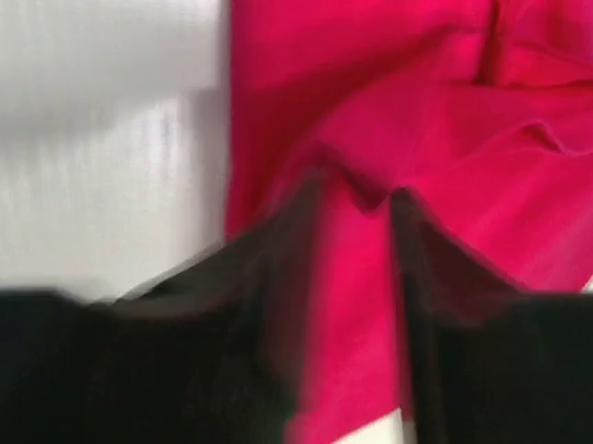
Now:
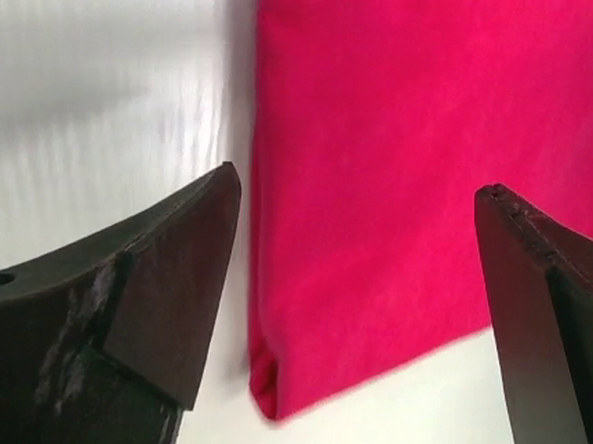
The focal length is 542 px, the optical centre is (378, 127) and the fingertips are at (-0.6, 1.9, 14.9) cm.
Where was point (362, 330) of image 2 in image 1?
[344, 383]
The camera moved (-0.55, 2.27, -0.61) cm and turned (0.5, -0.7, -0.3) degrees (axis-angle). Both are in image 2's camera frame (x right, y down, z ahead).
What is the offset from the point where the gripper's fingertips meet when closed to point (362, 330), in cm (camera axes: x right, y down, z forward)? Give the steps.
Match in image 1: (344, 383)
Lens distortion: small
Without the rotation = (344, 383) rotated by (-0.5, 0.7, 0.3) degrees = (349, 388)
Shift in y = 388 - 330 = 58 px
Pixels from centre = 388 - 127 = 261 px
Depth = (focal length × move down - pixels from centre × move ahead) / shift = (542 × 2.27 - 261 × (-0.61)) / 58 = (1230.34 - (-159.21)) / 58 = 1389.55 / 58 = 24.0 cm
Right of the camera = (x - centre x) × depth / focal length = (362 - 378) × 24.0 / 542 = -0.7 cm
Down from the camera = (y - centre y) × depth / focal length = (330 - 127) × 24.0 / 542 = 9.0 cm
From the fingertips = (right, down, depth) - fingertips = (-0.7, 9.0, 24.0) - (-0.6, 1.9, 14.9) = (-0.1, 7.1, 9.1) cm
Between the fingers? no
